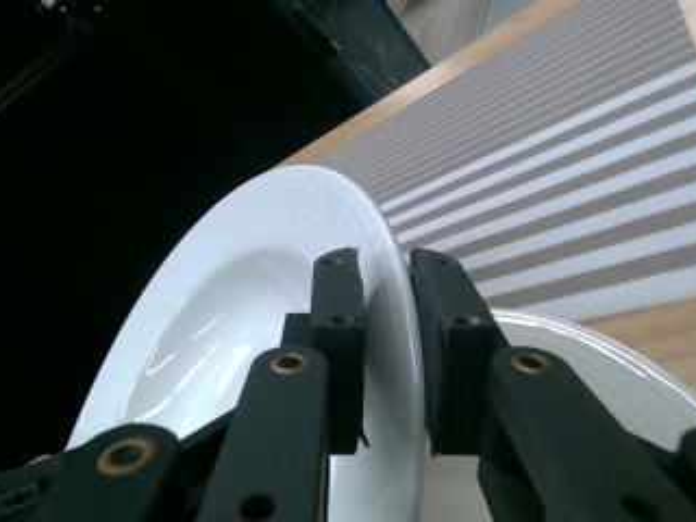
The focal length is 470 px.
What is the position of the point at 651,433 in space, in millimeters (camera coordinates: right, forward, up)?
(65, 100, -37)

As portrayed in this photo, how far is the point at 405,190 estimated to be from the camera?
0.378 metres

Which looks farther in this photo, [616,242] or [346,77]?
[346,77]

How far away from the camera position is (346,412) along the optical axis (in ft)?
0.267

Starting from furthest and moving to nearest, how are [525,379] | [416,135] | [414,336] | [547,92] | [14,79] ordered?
[14,79] → [416,135] → [547,92] → [414,336] → [525,379]

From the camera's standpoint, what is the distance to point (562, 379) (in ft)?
0.219

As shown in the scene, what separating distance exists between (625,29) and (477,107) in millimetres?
110

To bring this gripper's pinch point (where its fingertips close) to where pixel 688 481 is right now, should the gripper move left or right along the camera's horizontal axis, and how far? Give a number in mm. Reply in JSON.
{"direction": "right", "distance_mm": 31}

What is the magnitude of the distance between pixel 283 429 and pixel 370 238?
6.8cm

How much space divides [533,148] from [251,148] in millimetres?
1419

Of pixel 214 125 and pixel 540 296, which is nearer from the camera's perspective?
pixel 540 296

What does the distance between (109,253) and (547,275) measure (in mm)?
1359

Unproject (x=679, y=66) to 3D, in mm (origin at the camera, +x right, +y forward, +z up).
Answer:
(181, 258, 107)

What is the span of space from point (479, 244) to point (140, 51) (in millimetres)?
1426

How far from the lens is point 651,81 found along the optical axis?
0.870ft

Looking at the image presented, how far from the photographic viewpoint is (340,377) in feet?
0.262

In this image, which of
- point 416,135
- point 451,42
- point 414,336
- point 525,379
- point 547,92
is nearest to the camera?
point 525,379

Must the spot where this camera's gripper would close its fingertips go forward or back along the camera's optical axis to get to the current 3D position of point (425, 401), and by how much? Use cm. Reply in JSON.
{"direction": "back", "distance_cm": 2.8}

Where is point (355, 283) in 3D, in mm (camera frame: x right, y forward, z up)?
(1, 92, -4)

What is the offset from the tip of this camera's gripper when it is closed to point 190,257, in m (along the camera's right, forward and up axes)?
(-0.083, 0.111, 0.008)

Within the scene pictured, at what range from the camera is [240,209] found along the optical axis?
0.206m

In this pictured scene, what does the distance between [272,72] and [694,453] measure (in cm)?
157.5

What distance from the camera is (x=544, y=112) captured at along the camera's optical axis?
316 millimetres

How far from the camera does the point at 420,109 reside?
458 mm

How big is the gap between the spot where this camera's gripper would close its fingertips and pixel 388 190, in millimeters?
294

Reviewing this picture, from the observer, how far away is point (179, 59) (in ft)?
4.693

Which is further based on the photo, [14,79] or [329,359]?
[14,79]
